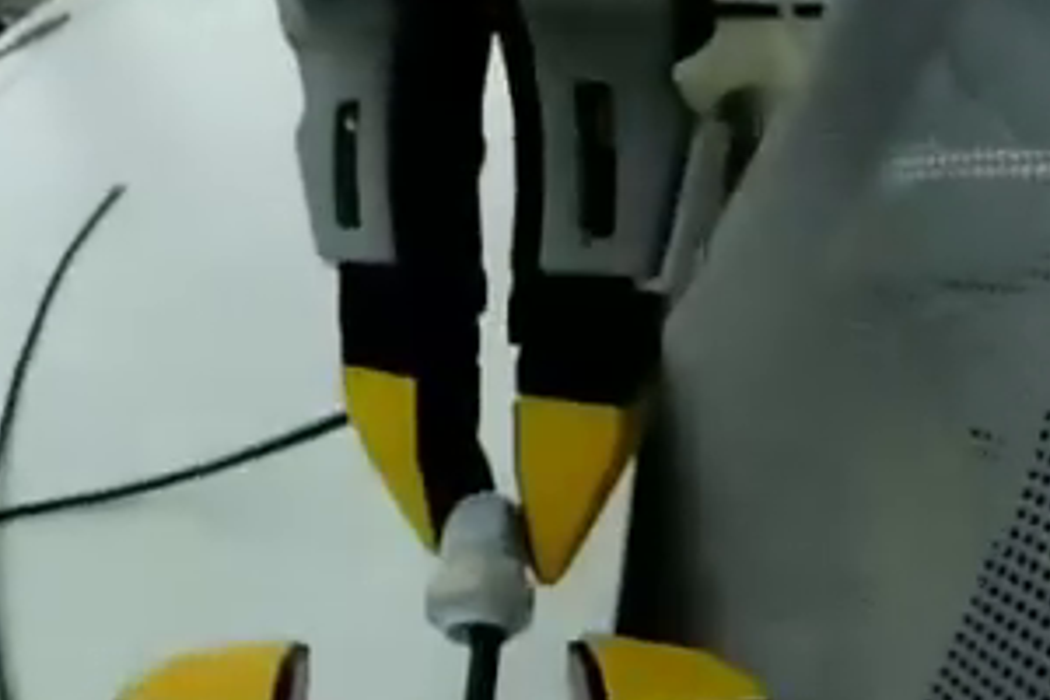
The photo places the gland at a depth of 5.2 inches.
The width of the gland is 0.7 inches.
